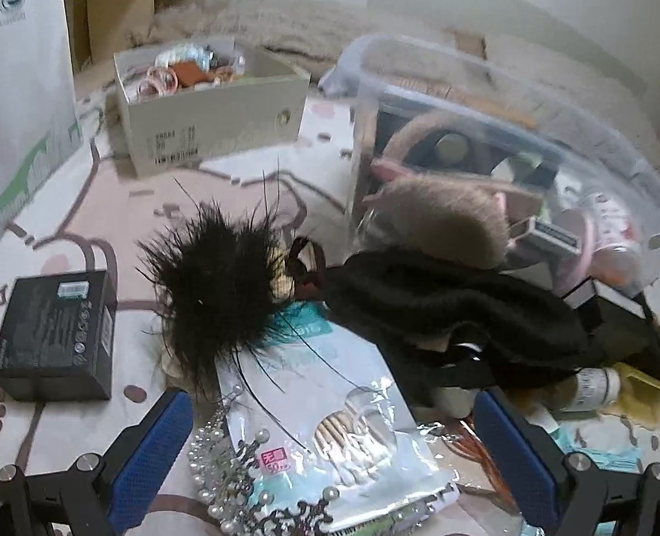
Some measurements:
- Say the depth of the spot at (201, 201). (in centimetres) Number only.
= 38.3
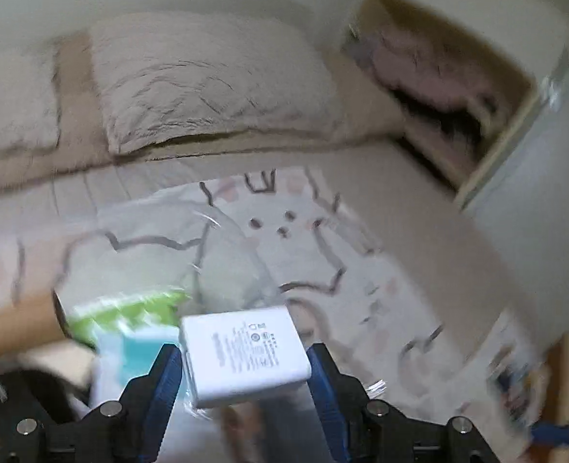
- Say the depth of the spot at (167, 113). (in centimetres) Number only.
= 53.8
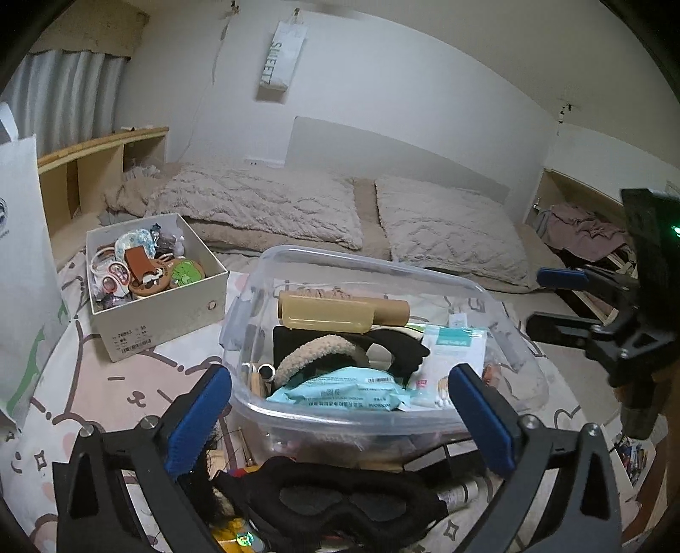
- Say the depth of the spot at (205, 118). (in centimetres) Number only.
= 81.4
